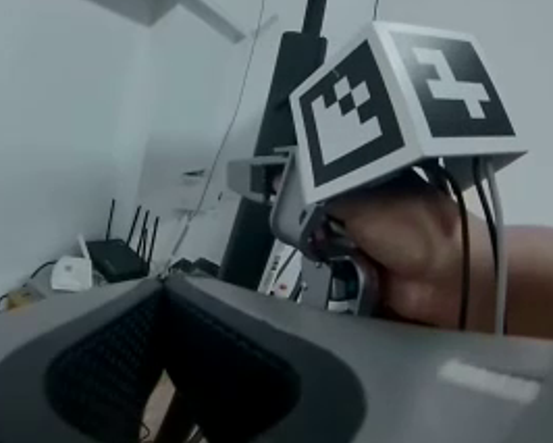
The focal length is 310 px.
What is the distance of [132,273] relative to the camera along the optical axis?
1.133 meters

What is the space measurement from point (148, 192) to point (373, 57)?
132.2 cm

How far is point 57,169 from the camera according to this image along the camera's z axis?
2.799 feet

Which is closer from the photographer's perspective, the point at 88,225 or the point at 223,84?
the point at 88,225

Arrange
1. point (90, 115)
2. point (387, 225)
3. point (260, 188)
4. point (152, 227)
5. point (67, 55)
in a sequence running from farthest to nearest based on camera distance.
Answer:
1. point (152, 227)
2. point (90, 115)
3. point (67, 55)
4. point (260, 188)
5. point (387, 225)

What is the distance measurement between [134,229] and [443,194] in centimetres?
129.9

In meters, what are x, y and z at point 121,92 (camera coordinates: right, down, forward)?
(-0.570, -0.476, 1.010)

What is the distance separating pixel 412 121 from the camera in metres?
0.111

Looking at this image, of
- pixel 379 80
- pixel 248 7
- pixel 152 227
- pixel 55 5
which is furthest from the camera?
pixel 248 7

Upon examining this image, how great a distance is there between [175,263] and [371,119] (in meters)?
1.748

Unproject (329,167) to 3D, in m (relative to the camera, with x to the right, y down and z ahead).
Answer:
(0.024, -0.023, 0.146)

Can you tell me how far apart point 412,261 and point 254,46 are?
1.774 meters

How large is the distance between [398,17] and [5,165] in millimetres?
1889

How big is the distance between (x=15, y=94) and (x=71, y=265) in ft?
2.092

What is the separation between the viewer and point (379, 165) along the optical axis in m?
0.124

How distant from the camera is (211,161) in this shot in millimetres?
1778

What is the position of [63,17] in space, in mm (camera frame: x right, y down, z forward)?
(-588, -572, 622)

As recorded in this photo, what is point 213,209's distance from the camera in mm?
1838

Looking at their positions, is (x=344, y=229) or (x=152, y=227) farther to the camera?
(x=152, y=227)

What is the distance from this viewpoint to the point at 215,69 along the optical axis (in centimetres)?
145.9

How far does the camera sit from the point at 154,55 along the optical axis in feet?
3.404

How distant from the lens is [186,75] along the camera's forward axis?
1238 mm

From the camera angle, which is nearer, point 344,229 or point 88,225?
point 344,229
